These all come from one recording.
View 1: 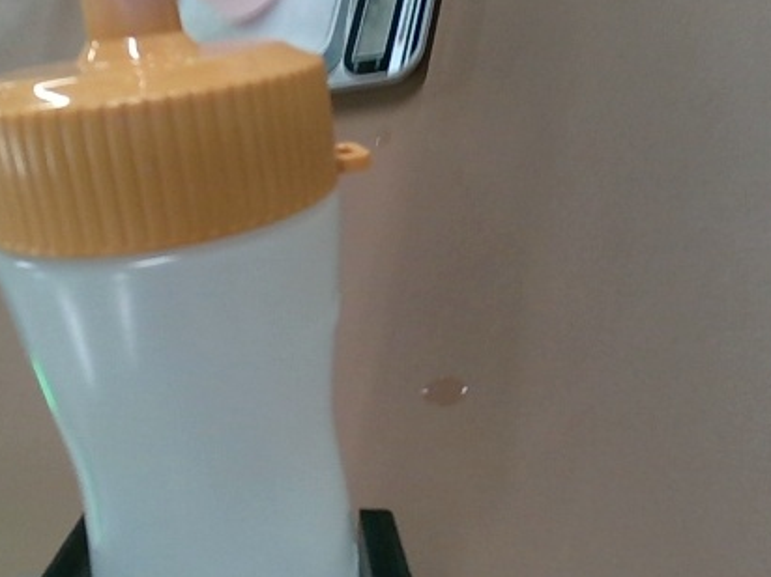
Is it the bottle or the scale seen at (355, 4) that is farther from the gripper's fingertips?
the scale
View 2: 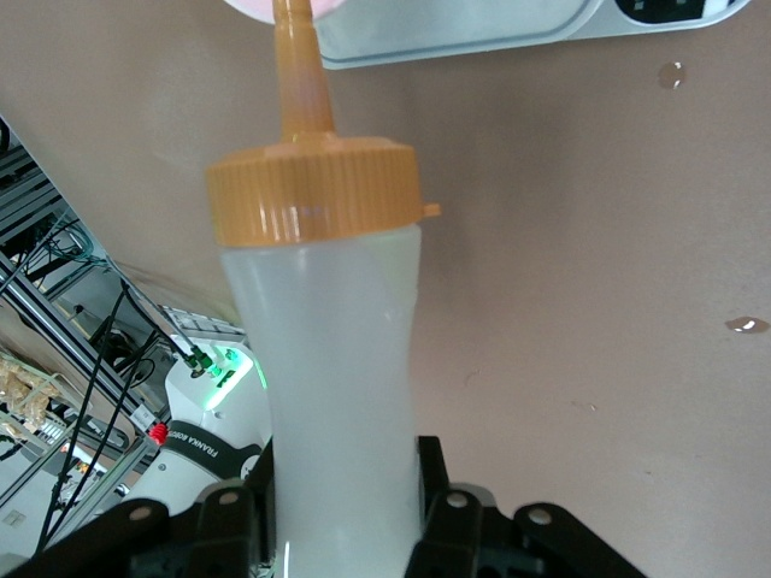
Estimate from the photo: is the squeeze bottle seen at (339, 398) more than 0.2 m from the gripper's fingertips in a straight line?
no
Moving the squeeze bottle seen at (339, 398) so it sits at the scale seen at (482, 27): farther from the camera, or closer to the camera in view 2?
farther
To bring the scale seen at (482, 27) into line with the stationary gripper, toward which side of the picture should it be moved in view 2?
left
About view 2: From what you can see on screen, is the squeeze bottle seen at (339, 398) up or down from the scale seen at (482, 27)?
down
